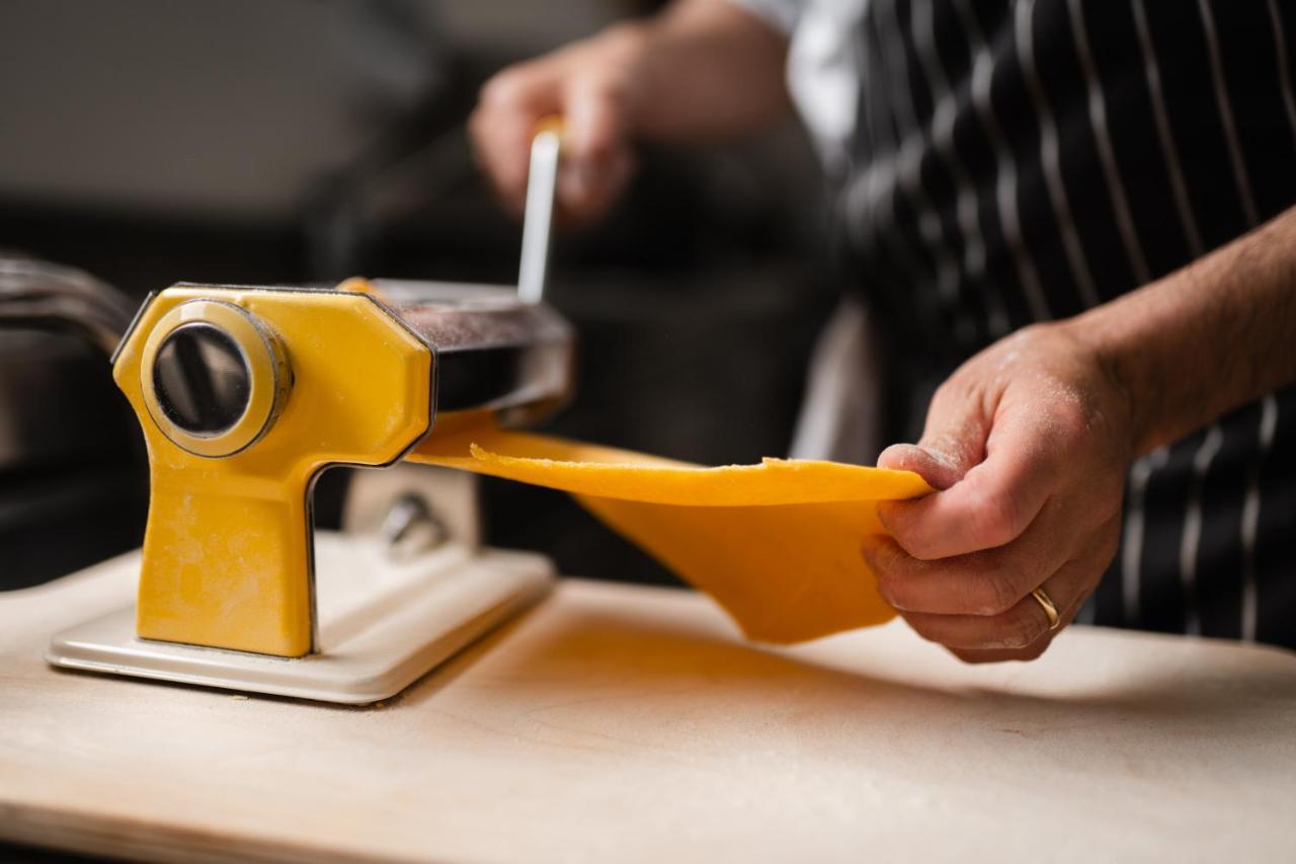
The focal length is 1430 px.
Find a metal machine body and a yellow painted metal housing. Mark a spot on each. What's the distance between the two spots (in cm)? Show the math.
Metal machine body: at (271, 453), depth ≈ 51.1 cm
Yellow painted metal housing: at (263, 454), depth ≈ 51.2 cm
Difference across the image ≈ 0.3 cm
Depth difference = 51.2 - 51.1 = 0.1 cm
Total distance = sqrt(difference across the image^2 + depth difference^2) = sqrt(0.3^2 + 0.1^2) = 0.3 cm
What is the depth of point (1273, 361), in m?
0.585
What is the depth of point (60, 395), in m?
0.726
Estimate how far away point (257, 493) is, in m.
0.516
